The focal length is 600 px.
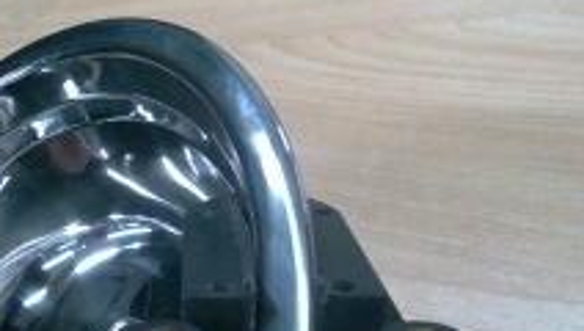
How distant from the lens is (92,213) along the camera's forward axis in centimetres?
17.3

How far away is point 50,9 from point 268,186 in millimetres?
405

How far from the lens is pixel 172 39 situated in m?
0.130

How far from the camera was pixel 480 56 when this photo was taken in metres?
0.216

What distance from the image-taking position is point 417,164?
0.654ft

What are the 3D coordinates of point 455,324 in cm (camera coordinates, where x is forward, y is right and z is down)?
(16.2, 4.2, 4.2)

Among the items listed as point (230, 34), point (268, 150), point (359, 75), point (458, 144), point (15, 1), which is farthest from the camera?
point (15, 1)

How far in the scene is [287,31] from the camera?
0.275m

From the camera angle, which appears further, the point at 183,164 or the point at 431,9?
the point at 431,9

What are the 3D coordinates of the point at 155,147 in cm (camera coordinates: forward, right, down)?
(16.3, -3.8, -0.5)

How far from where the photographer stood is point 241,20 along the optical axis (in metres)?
0.301

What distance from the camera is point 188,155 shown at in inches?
6.12

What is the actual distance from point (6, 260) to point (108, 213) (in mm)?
37

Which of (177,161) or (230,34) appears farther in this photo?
(230,34)

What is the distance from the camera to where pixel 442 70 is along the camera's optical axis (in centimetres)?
21.9

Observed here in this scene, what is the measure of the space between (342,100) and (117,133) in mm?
96

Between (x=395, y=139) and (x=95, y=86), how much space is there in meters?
0.102

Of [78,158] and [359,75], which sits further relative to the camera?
[359,75]

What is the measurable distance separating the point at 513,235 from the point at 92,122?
4.76 inches

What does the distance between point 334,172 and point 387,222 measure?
0.030m

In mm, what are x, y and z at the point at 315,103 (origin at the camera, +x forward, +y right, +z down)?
(239, 8, -24)

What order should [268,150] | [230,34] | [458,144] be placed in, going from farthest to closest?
[230,34], [458,144], [268,150]

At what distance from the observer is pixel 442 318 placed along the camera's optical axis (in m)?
0.164
